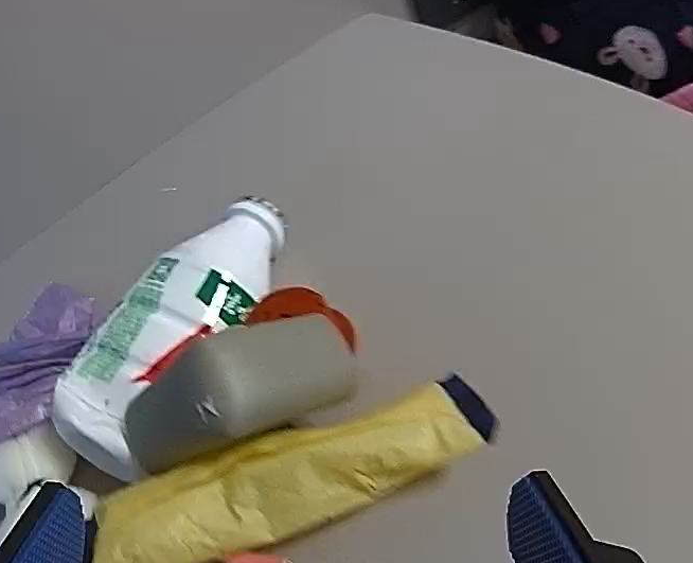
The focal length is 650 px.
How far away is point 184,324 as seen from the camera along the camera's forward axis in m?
0.257

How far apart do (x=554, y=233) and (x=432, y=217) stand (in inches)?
2.38

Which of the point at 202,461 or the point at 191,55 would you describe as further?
the point at 191,55

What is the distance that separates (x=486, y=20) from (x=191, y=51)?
0.277 meters

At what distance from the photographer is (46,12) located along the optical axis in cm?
35.6

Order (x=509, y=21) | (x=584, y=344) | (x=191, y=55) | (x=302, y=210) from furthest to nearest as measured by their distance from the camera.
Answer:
(x=509, y=21), (x=191, y=55), (x=302, y=210), (x=584, y=344)

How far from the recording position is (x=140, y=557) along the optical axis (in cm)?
18.4

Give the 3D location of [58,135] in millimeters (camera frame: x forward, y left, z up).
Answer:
(401, 191, 101)

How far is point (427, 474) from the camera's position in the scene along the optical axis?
22.0cm

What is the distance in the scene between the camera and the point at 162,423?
206 mm

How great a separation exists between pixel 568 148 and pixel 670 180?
57 millimetres

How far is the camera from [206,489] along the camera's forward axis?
0.199 metres

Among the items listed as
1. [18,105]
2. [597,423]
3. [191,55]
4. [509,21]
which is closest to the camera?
[597,423]

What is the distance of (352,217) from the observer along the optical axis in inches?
12.87

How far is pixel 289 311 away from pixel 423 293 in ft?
0.205

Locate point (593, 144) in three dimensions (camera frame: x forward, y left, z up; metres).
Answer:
(0.308, -0.126, 0.070)

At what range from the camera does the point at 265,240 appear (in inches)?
11.87

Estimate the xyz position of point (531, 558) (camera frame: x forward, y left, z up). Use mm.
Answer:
(102, -33, -47)

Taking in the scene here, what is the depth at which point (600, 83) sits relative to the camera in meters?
0.342

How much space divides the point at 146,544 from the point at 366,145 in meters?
0.252

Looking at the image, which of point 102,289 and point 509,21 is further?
point 509,21

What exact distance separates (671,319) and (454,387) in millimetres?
90
